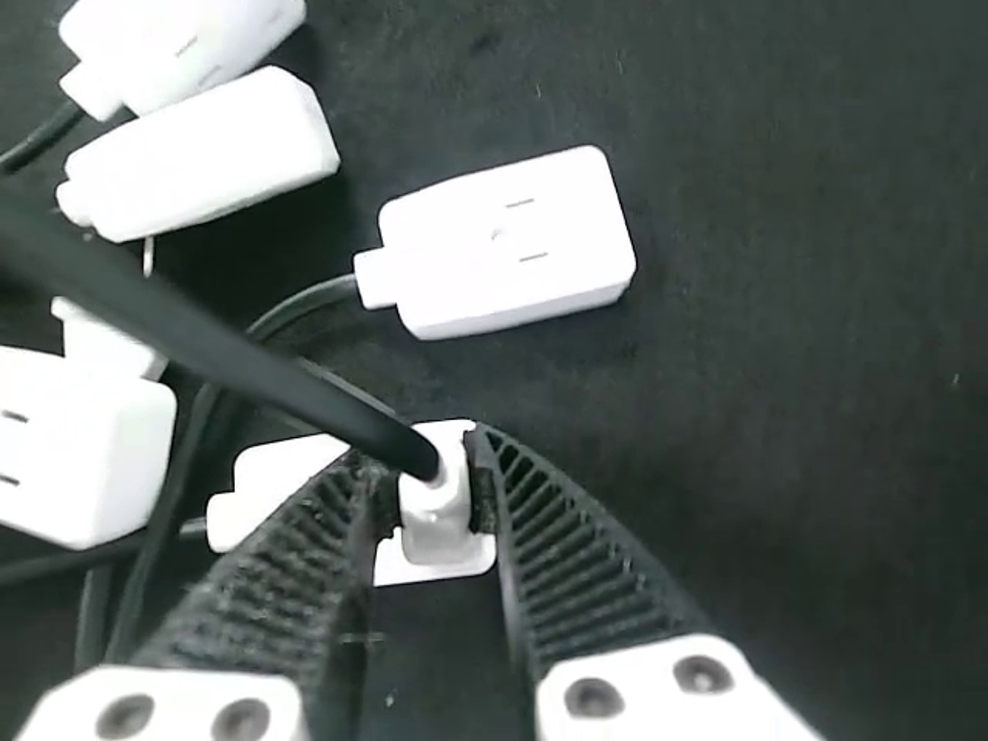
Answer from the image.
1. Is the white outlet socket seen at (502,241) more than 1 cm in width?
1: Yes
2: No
1
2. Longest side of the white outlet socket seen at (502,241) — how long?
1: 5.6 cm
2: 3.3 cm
1
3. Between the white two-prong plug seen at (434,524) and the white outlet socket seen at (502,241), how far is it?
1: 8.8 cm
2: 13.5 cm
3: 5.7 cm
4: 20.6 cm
3
